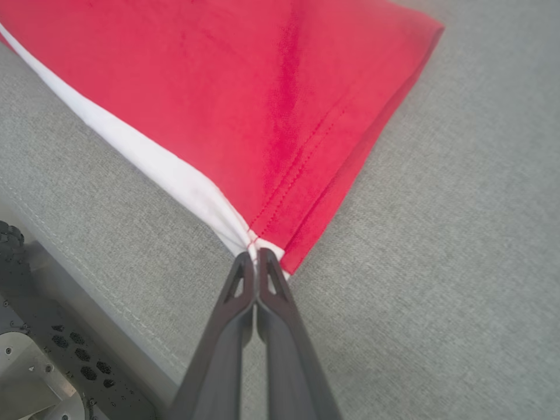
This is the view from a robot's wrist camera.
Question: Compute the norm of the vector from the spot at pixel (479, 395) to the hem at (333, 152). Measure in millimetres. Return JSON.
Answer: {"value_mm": 120}

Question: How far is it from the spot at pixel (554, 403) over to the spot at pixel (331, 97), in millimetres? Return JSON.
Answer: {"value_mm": 163}

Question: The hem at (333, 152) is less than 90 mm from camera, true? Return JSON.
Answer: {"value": false}

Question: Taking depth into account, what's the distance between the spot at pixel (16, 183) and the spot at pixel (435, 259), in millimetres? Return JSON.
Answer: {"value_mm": 235}

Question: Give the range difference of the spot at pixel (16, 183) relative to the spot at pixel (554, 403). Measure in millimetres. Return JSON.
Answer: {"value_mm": 36}

